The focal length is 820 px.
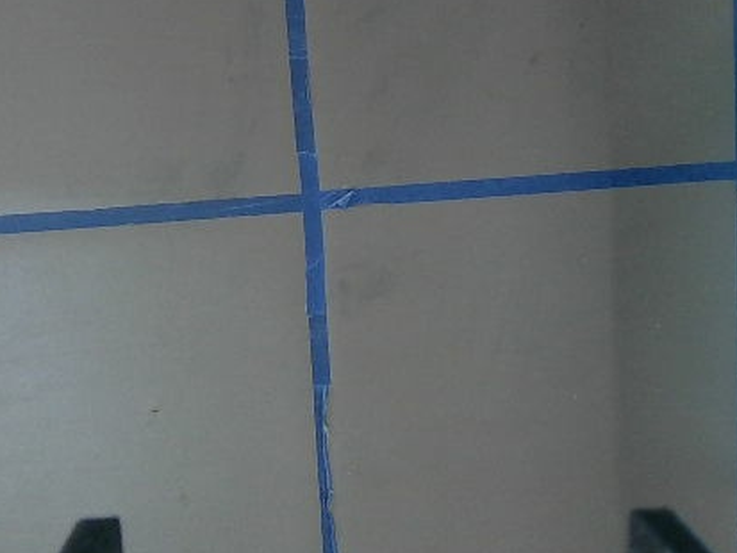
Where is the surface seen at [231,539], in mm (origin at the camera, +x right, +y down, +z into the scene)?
(-78, 149, 473)

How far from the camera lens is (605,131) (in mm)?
449

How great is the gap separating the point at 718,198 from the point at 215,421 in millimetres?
302

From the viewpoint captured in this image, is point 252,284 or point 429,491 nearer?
point 252,284

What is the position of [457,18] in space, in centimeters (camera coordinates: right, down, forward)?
(4.7, -13.6, 43.2)

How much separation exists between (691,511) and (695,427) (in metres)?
0.050

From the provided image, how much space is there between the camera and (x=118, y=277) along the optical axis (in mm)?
441

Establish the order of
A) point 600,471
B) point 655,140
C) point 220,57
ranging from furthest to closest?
point 600,471 → point 655,140 → point 220,57

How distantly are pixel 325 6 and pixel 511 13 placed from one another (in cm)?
9.8

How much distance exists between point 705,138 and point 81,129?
335mm

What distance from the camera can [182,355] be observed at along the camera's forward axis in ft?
1.482

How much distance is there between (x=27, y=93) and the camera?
0.419 metres

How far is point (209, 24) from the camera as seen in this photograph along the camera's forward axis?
42.1cm

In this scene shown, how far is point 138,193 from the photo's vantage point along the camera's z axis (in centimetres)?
43.4

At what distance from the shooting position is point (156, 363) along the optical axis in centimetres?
45.1

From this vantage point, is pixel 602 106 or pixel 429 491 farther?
pixel 429 491

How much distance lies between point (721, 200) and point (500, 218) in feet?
0.399

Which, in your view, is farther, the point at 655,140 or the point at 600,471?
the point at 600,471

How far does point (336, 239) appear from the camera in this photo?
1.468 ft

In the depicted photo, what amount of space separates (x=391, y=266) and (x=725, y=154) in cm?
19.1

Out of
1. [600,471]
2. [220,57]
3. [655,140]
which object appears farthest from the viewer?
[600,471]

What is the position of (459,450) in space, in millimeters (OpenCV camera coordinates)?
(51, 97, 475)

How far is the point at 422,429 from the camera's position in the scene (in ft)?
1.544
